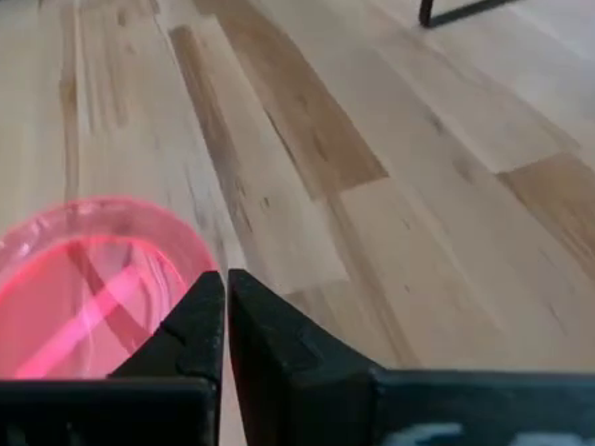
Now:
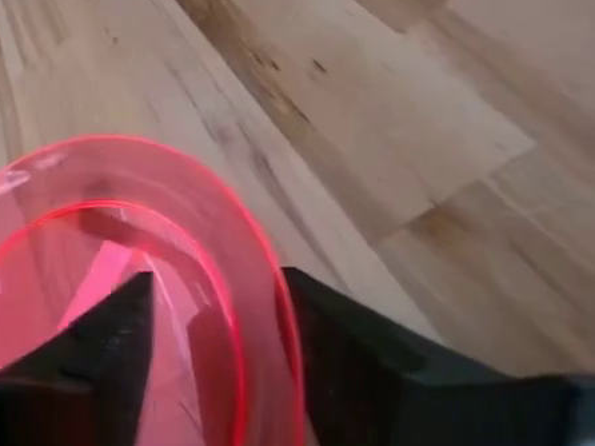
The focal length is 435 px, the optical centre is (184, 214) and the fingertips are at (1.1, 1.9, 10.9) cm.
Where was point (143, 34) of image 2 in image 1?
[175, 141]
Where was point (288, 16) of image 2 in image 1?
[260, 166]
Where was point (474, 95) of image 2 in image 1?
[333, 249]
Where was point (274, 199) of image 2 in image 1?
[220, 266]
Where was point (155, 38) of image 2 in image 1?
[181, 147]
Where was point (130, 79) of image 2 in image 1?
[159, 167]
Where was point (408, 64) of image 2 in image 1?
[310, 218]
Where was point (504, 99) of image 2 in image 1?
[344, 253]
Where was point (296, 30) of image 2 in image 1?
[262, 175]
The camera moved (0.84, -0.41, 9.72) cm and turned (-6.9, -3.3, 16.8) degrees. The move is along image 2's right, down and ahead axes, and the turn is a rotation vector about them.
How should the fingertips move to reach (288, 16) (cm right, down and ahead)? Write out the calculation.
In image 1: (260, 166)
Lens distortion: small
Without the rotation = (260, 166) rotated by (6.9, 3.3, -16.8) degrees = (262, 87)
Shift in y = 87 - 16 = 71 px
Pixels from centre = 87 - 214 = -127 px
Depth = (focal length · move down - pixels from centre · move ahead) / shift = (435 · (-0.41) - (-127) · 9.72) / 71 = (-178.35 - (-1234.44)) / 71 = 1056.09 / 71 = 14.9 cm
Right of the camera = (x - centre x) · depth / focal length = (288 - 184) · 14.9 / 435 = 3.6 cm
Down from the camera = (y - centre y) · depth / focal length = (16 - 214) · 14.9 / 435 = -6.8 cm
Offset = (right, down, depth) - fingertips = (3.6, -6.8, 14.9) - (1.1, 1.9, 10.9) = (2.5, -8.7, 4.0) cm
Between the fingers? no
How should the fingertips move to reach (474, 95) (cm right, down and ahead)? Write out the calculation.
In image 1: (333, 249)
Lens distortion: small
Without the rotation = (333, 249) rotated by (6.9, 3.3, -16.8) degrees = (358, 148)
Shift in x = 358 - 474 = -116 px
Pixels from centre = 358 - 184 = 174 px
Depth = (focal length · move right - pixels from centre · move ahead) / shift = (435 · 0.84 - 174 · 9.72) / (-116) = (365.4 - 1691.28) / (-116) = -1325.88 / (-116) = 11.4 cm
Right of the camera = (x - centre x) · depth / focal length = (474 - 184) · 11.4 / 435 = 7.6 cm
Down from the camera = (y - centre y) · depth / focal length = (95 - 214) · 11.4 / 435 = -3.1 cm
Offset = (right, down, depth) - fingertips = (7.6, -3.1, 11.4) - (1.1, 1.9, 10.9) = (6.5, -5.0, 0.5) cm
Between the fingers? no
